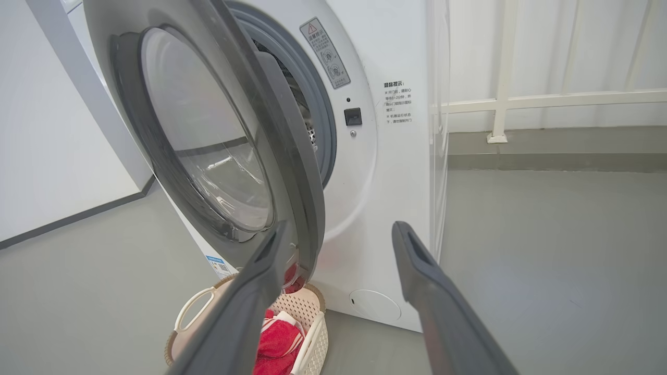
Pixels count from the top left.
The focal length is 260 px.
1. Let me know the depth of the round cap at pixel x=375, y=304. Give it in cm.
~48.0 centimeters.
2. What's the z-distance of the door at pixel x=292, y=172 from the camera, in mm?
~194 millimeters.
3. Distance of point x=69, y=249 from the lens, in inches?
~45.2 inches.
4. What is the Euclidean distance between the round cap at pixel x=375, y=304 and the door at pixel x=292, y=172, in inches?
~15.2 inches.
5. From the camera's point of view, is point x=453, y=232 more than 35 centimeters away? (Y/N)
Y.
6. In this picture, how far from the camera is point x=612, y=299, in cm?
~47.0 centimeters.
